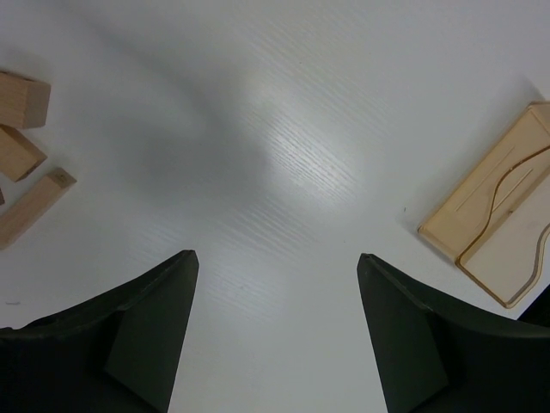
If we only count the gripper's forward direction, how far is the narrow block located at (x=45, y=194) from the fingertips? Reply in plain English.
=> Projected onto the approach axis, the distance from the fingertips to the narrow block located at (x=45, y=194) comes to 8.1 cm.
Which direction, left or right, aligns the end effector with the narrow block located at (x=45, y=194)? Reply in plain English.
=> To reach the narrow block located at (x=45, y=194), the hand has to go left.
